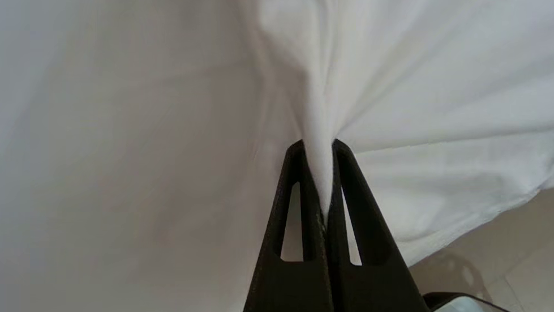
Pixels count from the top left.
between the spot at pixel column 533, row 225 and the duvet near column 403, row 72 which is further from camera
spot at pixel column 533, row 225
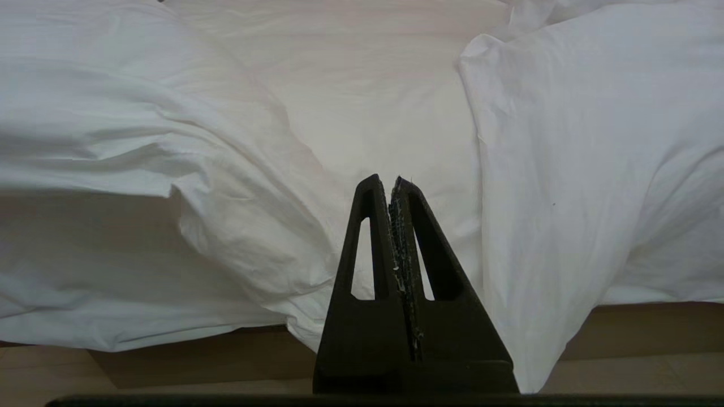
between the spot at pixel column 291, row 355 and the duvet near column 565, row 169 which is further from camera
spot at pixel column 291, row 355
